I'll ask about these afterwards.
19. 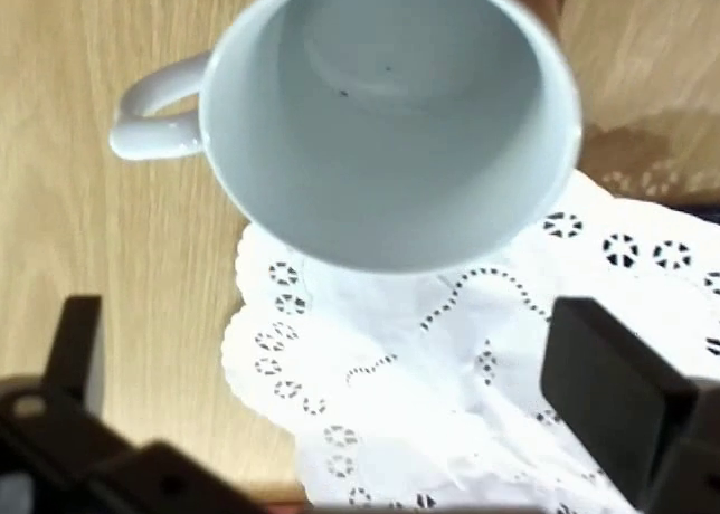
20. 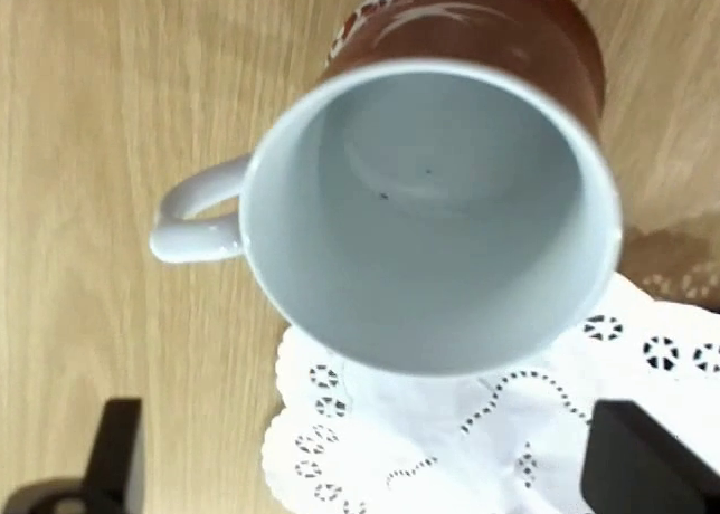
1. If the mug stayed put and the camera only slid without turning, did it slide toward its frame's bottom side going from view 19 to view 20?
No.
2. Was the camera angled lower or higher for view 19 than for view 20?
Lower.
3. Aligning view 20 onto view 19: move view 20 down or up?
Up.
